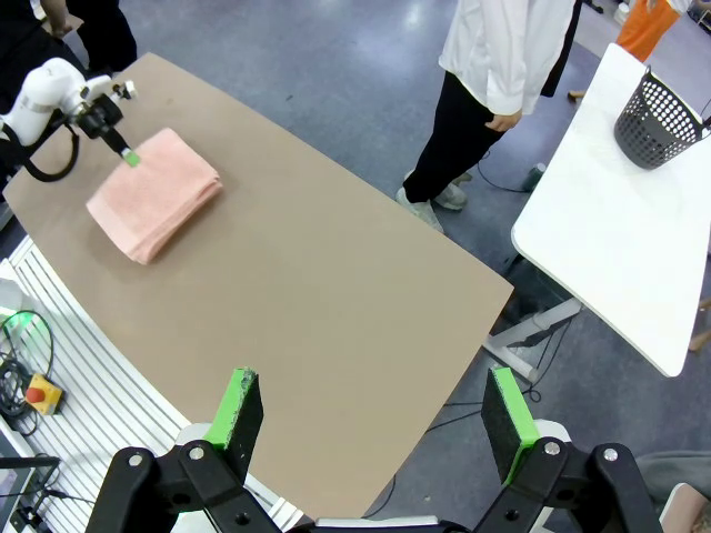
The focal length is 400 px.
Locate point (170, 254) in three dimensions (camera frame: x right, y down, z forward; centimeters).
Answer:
(-38.2, -4.0, 76.3)

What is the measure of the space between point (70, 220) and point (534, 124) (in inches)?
91.75

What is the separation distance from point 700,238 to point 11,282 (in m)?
2.014

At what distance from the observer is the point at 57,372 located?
2.558ft

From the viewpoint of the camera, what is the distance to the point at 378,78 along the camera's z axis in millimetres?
2120

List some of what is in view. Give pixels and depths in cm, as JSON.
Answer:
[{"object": "towel", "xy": [156, 193], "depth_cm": 72.9}]

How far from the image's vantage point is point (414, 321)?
758 mm

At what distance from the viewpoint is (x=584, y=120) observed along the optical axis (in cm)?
100.7

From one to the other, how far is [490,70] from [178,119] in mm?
755

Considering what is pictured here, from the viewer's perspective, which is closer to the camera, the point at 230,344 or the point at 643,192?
the point at 230,344

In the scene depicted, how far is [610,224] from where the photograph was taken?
34.93 inches

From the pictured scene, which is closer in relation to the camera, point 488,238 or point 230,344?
point 230,344

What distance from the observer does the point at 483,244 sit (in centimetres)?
183.2

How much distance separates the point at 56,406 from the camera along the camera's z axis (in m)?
0.733

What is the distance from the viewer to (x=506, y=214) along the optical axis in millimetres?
1898

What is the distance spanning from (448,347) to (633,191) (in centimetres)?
73.9

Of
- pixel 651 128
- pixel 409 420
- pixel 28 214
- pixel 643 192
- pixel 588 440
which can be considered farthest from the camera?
pixel 588 440

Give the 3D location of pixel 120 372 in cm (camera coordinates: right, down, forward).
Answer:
(-54.8, 22.7, 80.1)
